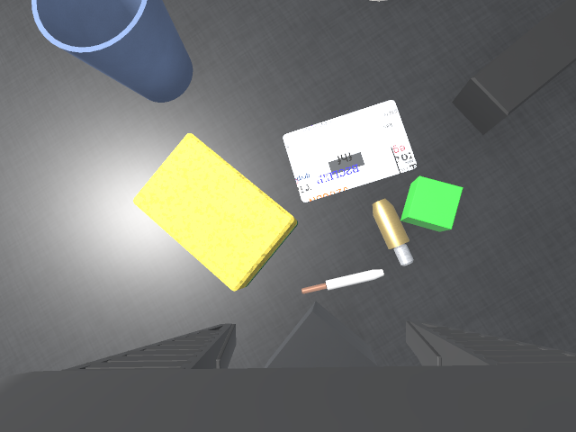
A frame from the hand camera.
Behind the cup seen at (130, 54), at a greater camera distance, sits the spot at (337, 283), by 42 millimeters.
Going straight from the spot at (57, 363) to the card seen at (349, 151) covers 270 millimeters.
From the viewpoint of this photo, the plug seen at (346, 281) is 259 millimeters away.
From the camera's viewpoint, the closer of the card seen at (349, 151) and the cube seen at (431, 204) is the cube.
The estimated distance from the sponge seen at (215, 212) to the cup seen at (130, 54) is 106 millimeters.
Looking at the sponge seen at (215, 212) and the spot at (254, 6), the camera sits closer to the sponge seen at (215, 212).
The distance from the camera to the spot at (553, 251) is 253 millimeters.
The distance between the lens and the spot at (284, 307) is 269 millimeters.
